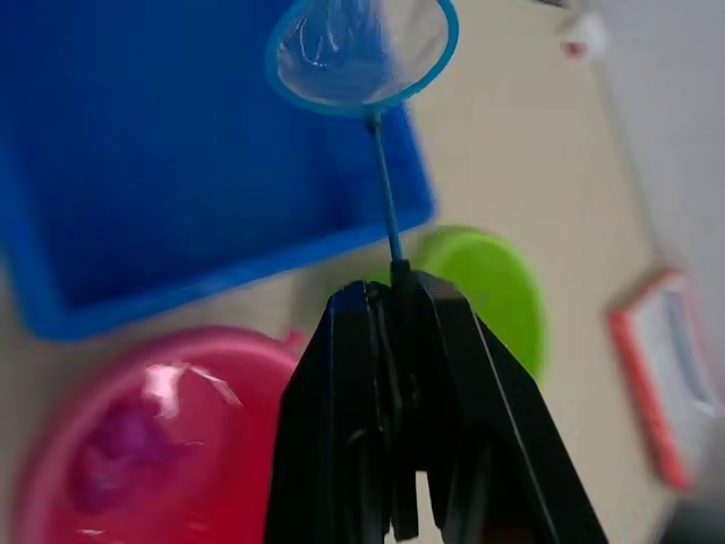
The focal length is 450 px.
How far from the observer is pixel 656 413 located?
19.73 inches

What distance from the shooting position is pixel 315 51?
159 mm

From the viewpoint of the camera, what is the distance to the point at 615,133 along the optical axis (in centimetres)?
57.4

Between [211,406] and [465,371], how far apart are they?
0.18 meters

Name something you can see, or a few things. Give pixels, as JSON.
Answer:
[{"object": "blue-rimmed round net", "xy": [359, 51]}, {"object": "lime-green plastic bucket", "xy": [494, 283]}]

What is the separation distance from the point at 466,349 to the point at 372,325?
1.5cm

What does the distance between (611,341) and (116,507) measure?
479 mm

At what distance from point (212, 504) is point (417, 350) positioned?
19.0 cm

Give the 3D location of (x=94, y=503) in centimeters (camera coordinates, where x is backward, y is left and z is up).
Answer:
(-17.9, 11.0, -9.6)

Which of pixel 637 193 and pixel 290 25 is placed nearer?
pixel 290 25

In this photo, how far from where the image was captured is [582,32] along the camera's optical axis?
0.55m

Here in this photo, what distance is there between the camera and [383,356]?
0.226ft

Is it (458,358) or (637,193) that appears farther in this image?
(637,193)

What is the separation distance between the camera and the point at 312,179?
0.27 m

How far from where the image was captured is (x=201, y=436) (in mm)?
212

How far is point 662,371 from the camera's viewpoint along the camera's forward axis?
20.81 inches

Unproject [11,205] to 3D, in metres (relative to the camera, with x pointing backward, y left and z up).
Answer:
(-0.160, 0.129, 0.023)
